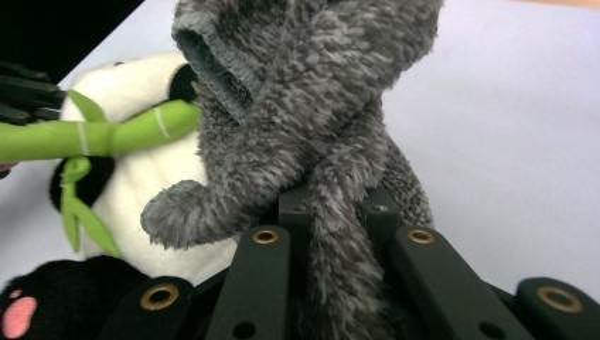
(1) How far is it from the spot at <535, 17> over to the spot at <33, 71>? I need it in millimeters. Number only.
Solution: 426
(2) Seen from the camera, which is farther off, the spot at <186, 257> or the spot at <334, 230>?
Solution: spot at <186, 257>
(3) What's the distance to the spot at <535, 17> from the camera position? I need it in millimeters. Number only.
Solution: 238
(4) How far is the spot at <319, 262> from me, looking through this camera? I need it in millimeters. Number only.
Solution: 73
